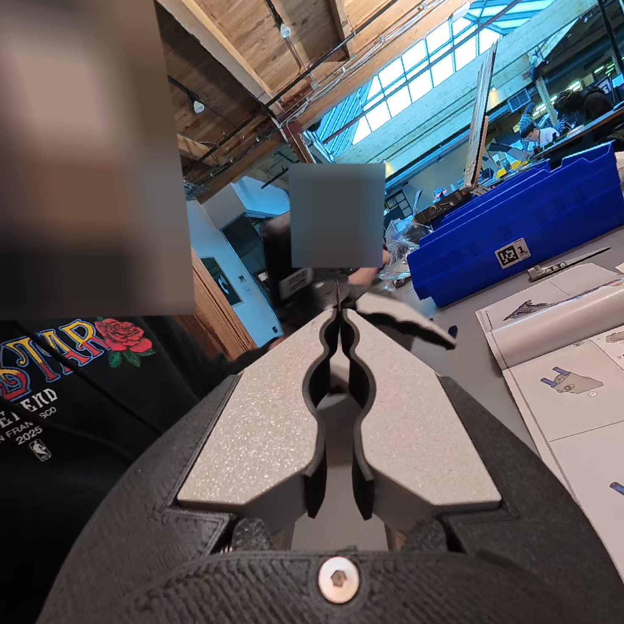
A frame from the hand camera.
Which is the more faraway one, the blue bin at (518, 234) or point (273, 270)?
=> blue bin at (518, 234)
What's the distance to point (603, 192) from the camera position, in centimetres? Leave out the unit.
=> 42.1
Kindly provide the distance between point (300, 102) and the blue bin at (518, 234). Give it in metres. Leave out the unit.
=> 5.388
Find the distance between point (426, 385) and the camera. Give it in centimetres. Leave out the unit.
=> 8.7
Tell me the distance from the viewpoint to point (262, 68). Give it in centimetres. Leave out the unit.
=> 462.4
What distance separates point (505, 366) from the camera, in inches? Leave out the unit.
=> 10.3
